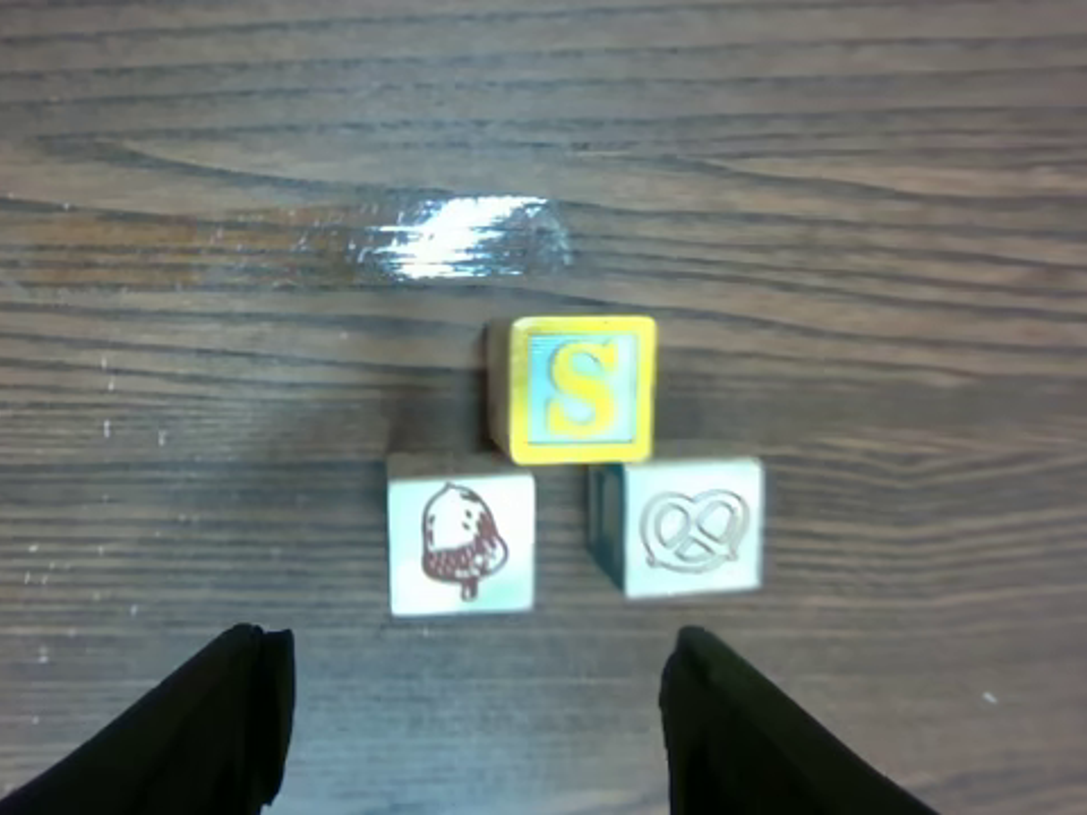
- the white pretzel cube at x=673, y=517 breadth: 1.5 inches
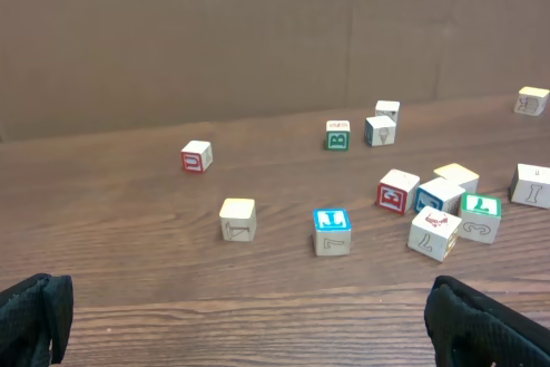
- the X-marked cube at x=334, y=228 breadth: 1.1 inches
